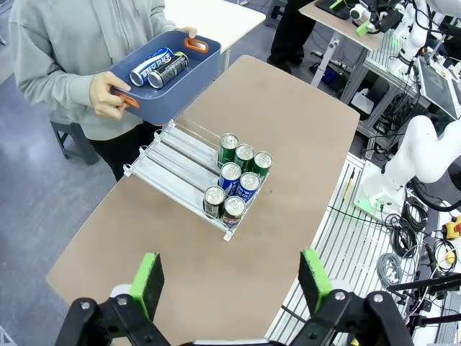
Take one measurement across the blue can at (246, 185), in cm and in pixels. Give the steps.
True size: about 4.5 cm
Opposite edges: (239, 182), (255, 190)
Size in pixels = sqrt((255 - 239)^2 + (190 - 182)^2) = 18 px
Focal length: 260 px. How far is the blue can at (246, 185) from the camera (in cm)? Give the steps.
Depth = focal length * true size / size in pixels = 260 * 4.5 / 18 = 65.0 cm
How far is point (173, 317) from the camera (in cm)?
59.0
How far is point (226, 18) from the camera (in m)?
1.276
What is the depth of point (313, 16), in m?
1.487
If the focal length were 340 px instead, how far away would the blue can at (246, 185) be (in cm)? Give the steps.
Depth = focal length * true size / size in pixels = 340 * 4.5 / 18 = 85.0 cm
